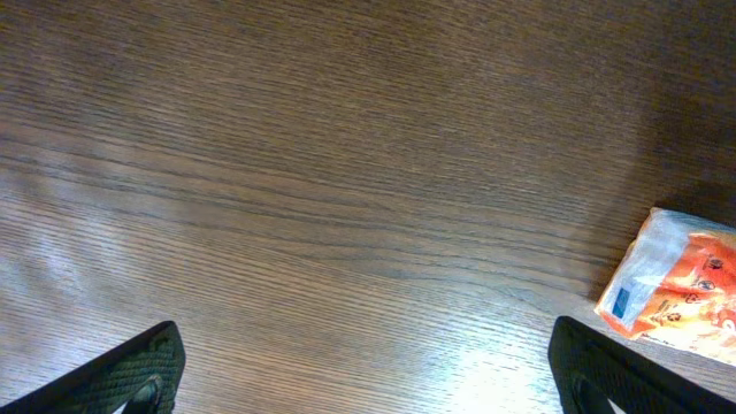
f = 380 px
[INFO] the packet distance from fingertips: 13.8 cm
